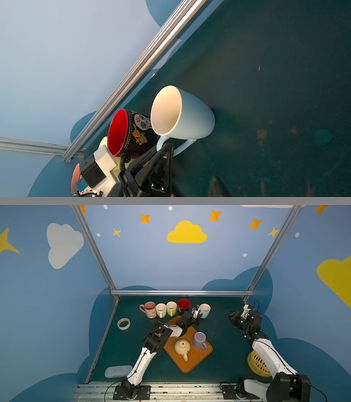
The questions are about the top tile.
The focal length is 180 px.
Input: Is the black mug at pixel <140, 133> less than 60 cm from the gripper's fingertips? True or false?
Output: true
